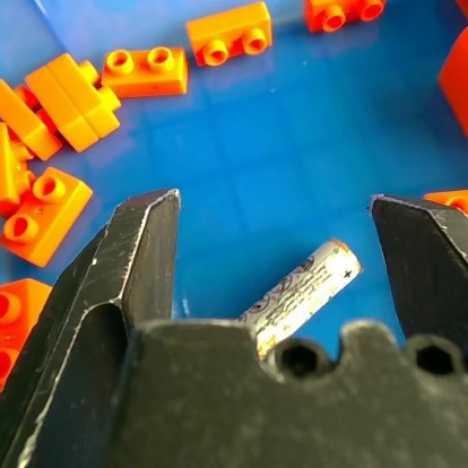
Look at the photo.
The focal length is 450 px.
What would a ruler say the orange brick at x=236, y=32 is, lengthwise? (in meters) Answer: 0.031 m.
How far is the battery at x=327, y=270 to the orange brick at x=236, y=32? (in meters) Answer: 0.094 m.
Compute the depth of the orange brick at x=236, y=32 in camera coordinates. (in meters) Answer: 0.164 m.
The orange brick at x=236, y=32: how wide? (in meters) Answer: 0.016 m.
distance camera the battery at x=327, y=270
(in meters) Answer: 0.124 m.
